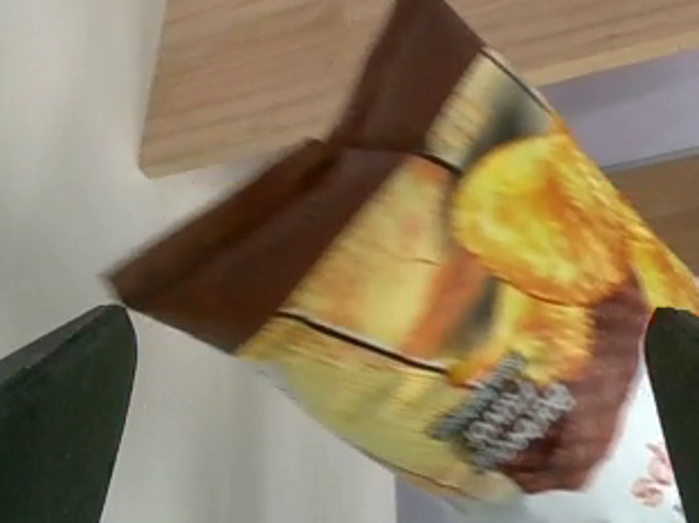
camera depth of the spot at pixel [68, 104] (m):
0.482
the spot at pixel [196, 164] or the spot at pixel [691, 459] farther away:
spot at pixel [196, 164]
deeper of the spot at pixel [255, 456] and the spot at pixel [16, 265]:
spot at pixel [255, 456]
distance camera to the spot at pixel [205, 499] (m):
0.540
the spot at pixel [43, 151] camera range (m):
0.453
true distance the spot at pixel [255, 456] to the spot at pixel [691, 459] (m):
0.507
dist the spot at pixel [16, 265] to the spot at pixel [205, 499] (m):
0.199
